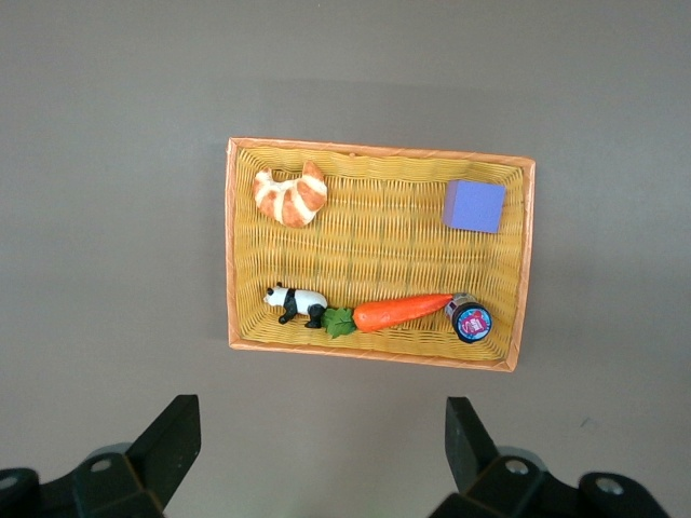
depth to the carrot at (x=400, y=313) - 59.1 centimetres
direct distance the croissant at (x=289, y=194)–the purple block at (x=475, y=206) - 24.2 centimetres
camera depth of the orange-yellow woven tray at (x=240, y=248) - 57.8 centimetres
